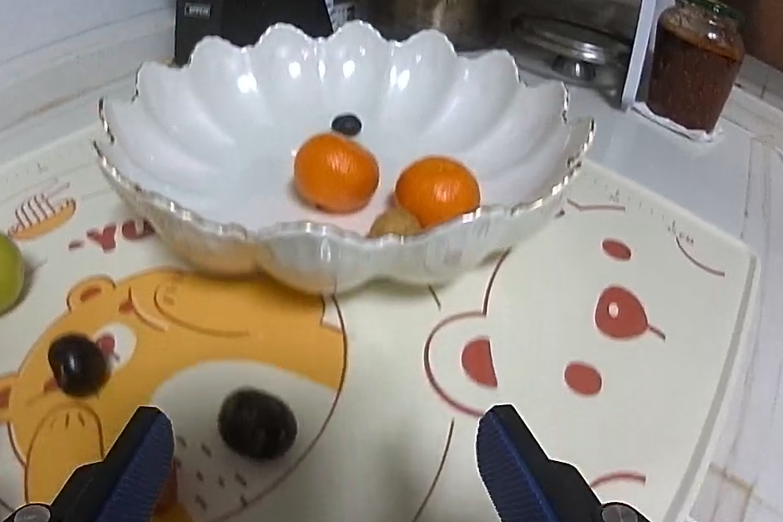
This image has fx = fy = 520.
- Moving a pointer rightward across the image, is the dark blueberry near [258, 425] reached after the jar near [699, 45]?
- no
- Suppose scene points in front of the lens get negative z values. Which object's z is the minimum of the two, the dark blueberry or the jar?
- the jar
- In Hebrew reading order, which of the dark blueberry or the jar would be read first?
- the jar
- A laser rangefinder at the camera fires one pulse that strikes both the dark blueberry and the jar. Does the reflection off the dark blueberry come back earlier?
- yes
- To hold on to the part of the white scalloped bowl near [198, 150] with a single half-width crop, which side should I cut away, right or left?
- right
